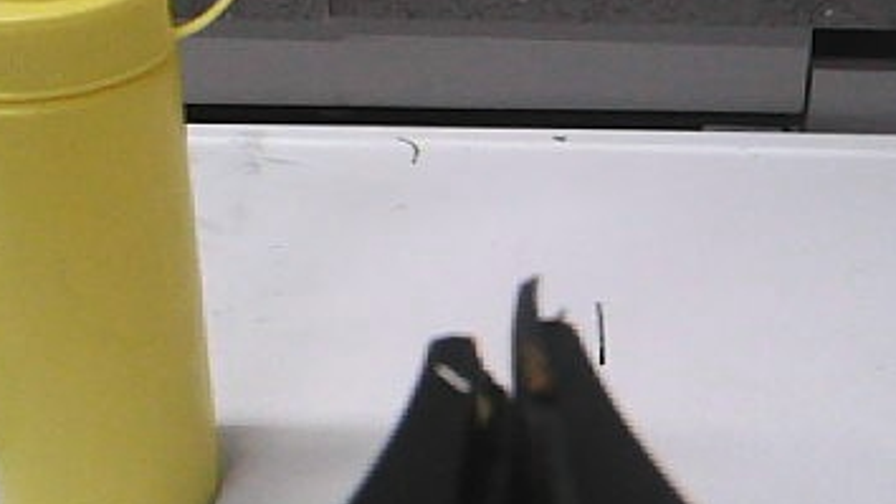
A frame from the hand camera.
Prompt: Estimate the left/right move needed to align the gripper with the bottle at (74,269). [centimeters]
Response: left: 10.6 cm

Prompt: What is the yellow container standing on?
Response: A white surface

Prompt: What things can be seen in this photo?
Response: A yellow container with a loop at the top, a white surface with dark marks, black gripper fingers, and a grey structure in the background.

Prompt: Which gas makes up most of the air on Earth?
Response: Nitrogen

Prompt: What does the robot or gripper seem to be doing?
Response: Possibly reaching near a container, but the task isn't clear

